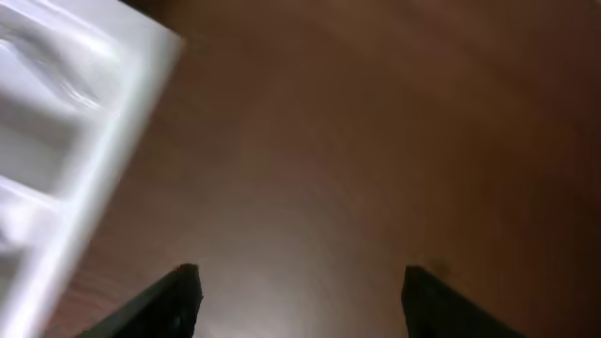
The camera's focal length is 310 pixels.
<question>The point at x=426, y=98 vs the point at x=162, y=29: is the first one nearer the camera? True or false?</question>
<answer>false</answer>
<question>The point at x=556, y=278 vs the point at x=419, y=153: is the first one nearer the camera? True or false?</question>
<answer>false</answer>
<question>The point at x=541, y=215 vs the point at x=159, y=237: is the first one nearer the camera? True or false?</question>
<answer>false</answer>
